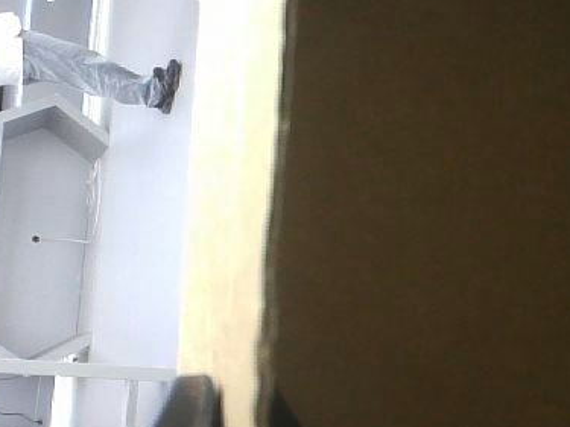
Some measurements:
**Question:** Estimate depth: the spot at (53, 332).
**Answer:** 4578 mm.

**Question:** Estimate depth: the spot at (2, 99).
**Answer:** 4442 mm.

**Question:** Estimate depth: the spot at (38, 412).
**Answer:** 5315 mm.

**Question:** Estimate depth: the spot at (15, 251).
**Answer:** 4517 mm.

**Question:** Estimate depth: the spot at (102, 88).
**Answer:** 3652 mm.

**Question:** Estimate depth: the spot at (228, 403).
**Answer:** 103 mm.

